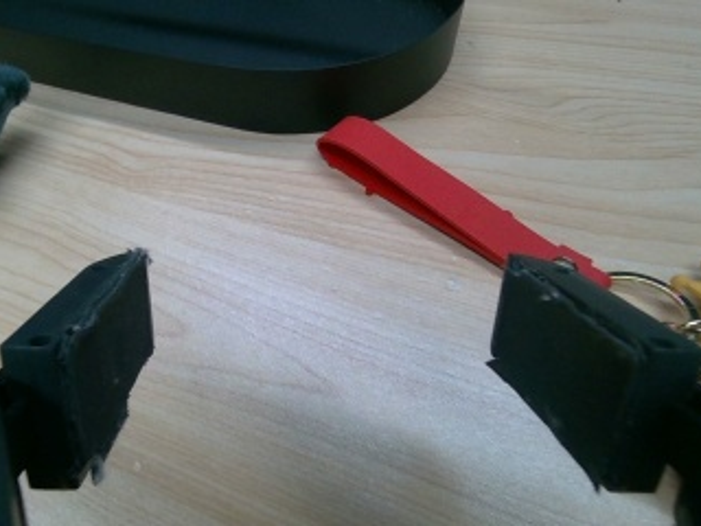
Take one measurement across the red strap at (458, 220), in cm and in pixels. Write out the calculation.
True size ≈ 1.7 cm
Edge pixels: (449, 236), (476, 193)
Size in pixels = √((476 − 449)² + (236 − 193)²) = 51 px
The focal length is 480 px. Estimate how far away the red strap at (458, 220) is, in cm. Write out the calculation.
Depth = focal length × true size ÷ size in pixels = 480 × 1.7 ÷ 51 = 16.0 cm
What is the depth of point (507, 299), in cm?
9.1
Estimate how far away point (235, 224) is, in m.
0.17
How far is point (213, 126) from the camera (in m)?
0.21
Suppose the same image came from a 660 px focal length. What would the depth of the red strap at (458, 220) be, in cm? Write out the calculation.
Depth = focal length × true size ÷ size in pixels = 660 × 1.7 ÷ 51 = 22.0 cm
